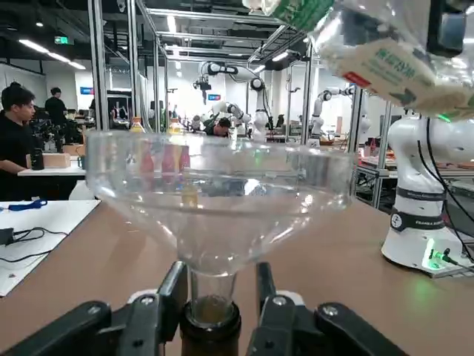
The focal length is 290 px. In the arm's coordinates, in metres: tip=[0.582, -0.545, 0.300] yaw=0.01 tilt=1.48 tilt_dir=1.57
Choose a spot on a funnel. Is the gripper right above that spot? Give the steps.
Funnel: pixel (223, 199)
Spot straight below the gripper: below the picture
Error right in the picture ≈ 0.004 m
Error up in the picture ≈ -0.048 m (measured in the arm's xy plane; from this camera angle, the point appears above the landing spot)
Picture right, in the arm's axes = (cos(yaw), sin(yaw)) = (cos(0.01), sin(0.01)) = (1.000, 0.010)
Picture up, in the arm's axes = (-sin(yaw), cos(yaw)) = (-0.010, 1.000)
Move = error right × picture right + error up × picture up = 0.004 × (1.000, 0.010) + (-0.048) × (-0.010, 1.000) = (0.004, -0.048) m
Target = tip + move = (0.582, -0.545) + (0.004, -0.048) = (0.586, -0.593) m
Length of the move = √(0.004² + (-0.048)²) = 0.048 m
Lined up (within 0.02 m)? 0.048 ≥ 0.02, so no
